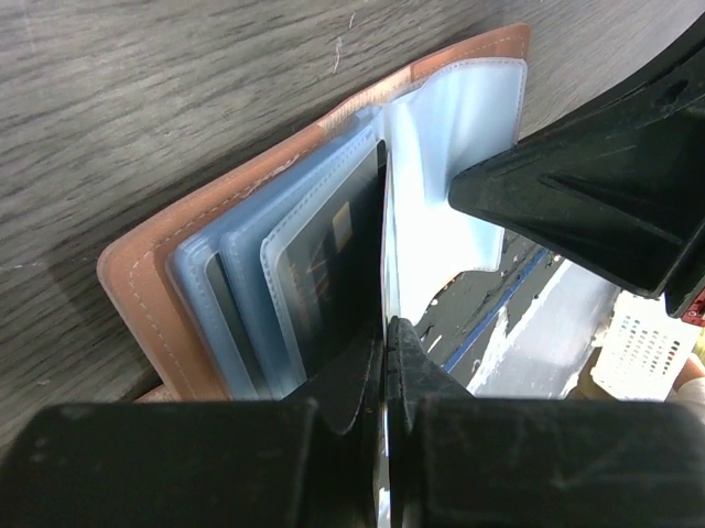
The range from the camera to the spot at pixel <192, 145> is 9.9 cm.
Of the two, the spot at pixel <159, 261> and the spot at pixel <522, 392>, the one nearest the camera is the spot at pixel <159, 261>.
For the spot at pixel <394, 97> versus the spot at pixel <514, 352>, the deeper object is the spot at pixel <514, 352>.
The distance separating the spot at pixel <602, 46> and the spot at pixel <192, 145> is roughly 26.7 cm.
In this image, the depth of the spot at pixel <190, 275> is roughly 9.4 cm.
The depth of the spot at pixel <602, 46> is 26.7 cm.
